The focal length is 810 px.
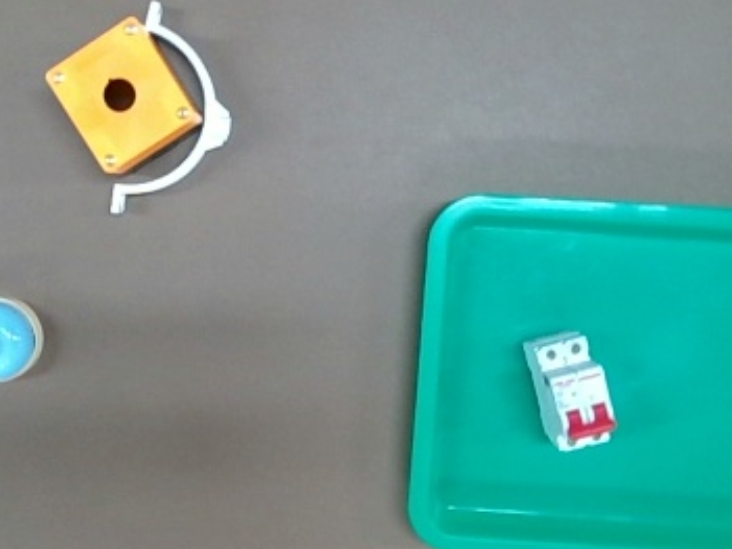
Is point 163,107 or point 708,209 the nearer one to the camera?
point 163,107

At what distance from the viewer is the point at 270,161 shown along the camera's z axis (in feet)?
1.941

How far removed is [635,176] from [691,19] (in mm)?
115

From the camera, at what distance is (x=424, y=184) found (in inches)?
23.59

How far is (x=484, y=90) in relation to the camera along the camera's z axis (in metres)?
0.595

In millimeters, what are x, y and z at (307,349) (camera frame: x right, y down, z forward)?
(-45, 57, 607)

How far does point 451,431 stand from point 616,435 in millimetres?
124

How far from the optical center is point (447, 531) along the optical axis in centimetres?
60.0

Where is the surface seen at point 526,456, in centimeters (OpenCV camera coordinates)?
(12.1, 13.8, 62.2)

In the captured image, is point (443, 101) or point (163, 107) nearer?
point (163, 107)

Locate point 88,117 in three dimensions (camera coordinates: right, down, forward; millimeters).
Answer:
(-184, -104, 522)

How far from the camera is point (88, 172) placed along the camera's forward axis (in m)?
0.586

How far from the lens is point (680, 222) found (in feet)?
1.940

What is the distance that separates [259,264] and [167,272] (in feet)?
0.227

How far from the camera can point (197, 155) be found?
57.4 cm

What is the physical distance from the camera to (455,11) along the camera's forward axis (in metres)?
0.588

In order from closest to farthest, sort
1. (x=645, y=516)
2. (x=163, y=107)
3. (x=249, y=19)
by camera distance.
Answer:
(x=163, y=107)
(x=249, y=19)
(x=645, y=516)

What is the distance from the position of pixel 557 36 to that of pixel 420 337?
237 millimetres

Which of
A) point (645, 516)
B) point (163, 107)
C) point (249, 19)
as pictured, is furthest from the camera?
point (645, 516)

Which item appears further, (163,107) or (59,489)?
(59,489)

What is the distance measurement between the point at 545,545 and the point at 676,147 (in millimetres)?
307

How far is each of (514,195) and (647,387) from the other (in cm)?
17.6

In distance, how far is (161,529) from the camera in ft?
2.017
